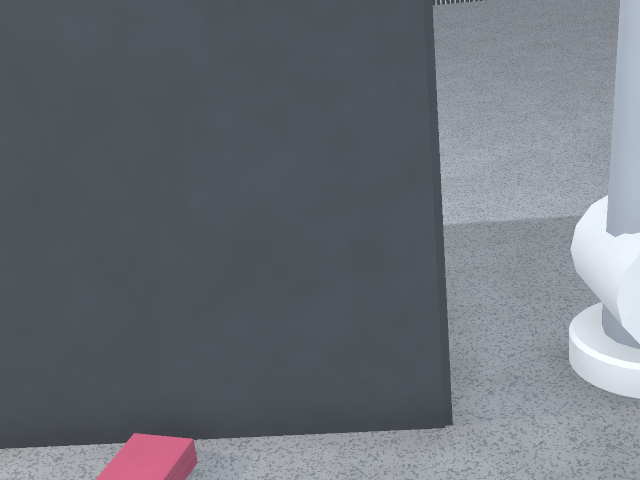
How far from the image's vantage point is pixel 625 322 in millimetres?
756

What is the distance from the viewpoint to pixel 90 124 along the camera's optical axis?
2.273 ft

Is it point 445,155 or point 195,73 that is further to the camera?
point 445,155

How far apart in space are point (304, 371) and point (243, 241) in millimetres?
122

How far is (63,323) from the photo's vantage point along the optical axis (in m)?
0.756

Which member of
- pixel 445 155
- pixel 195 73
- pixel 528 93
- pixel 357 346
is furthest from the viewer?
pixel 528 93

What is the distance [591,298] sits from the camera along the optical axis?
3.181ft

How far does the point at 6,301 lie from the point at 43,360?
0.192ft

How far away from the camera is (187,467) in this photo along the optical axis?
739 millimetres

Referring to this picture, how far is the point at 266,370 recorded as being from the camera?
0.761 m

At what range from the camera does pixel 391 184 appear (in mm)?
696

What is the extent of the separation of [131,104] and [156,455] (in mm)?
273

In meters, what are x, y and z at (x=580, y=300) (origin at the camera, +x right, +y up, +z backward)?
(0.271, -0.063, -0.968)

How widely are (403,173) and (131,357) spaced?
27.1cm

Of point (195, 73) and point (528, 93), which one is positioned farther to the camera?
point (528, 93)

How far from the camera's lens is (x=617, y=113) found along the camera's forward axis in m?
0.751

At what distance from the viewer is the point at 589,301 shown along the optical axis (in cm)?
96.4

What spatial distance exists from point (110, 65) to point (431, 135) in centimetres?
24.0

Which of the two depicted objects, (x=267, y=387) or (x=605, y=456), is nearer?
(x=605, y=456)

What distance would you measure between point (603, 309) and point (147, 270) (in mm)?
401

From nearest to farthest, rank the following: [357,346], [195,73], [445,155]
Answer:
1. [195,73]
2. [357,346]
3. [445,155]

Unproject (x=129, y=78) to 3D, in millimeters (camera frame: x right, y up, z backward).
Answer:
(-139, 118, -678)

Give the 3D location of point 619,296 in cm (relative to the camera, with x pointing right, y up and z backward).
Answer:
(24.1, -4.5, -74.7)
